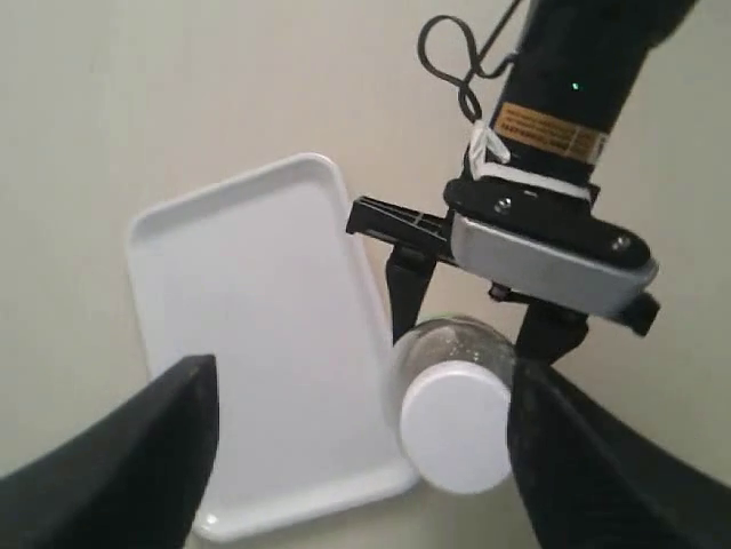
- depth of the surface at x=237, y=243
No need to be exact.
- Looks like 463 mm.
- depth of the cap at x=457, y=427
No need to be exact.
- Looks like 181 mm.
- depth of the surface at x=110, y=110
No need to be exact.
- Looks like 508 mm.
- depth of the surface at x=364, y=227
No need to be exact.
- Looks like 306 mm.
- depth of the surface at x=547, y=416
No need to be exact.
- Looks like 99 mm.
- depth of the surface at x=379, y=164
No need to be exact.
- Looks like 445 mm.
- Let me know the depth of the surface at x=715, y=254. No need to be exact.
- Close to 383 mm.
